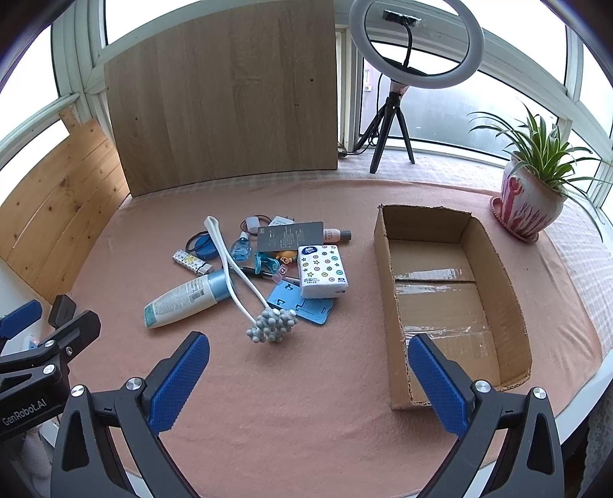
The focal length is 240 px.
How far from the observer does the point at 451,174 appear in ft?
1.641

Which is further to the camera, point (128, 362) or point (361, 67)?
point (361, 67)

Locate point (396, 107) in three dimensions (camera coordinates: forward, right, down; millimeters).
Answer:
(405, 192, -343)

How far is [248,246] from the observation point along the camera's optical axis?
13.61 inches

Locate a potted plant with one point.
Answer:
[530,191]

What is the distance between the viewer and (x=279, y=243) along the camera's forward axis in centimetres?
33.2

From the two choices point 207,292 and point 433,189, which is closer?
point 207,292

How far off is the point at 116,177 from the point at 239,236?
0.476m

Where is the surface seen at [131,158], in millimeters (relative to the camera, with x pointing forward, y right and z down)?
(429, -446, -269)

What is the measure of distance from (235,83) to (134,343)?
0.497 meters

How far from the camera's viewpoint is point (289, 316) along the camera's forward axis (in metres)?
0.249

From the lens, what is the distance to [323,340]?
0.866ft

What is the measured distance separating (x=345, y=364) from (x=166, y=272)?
302 mm

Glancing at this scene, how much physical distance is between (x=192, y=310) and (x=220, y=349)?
62mm

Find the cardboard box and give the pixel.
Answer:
[387, 306]

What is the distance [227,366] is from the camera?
0.808 ft

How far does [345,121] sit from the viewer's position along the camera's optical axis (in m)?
0.502

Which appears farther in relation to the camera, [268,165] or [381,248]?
[268,165]

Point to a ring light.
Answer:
(415,41)

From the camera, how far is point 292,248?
1.074ft
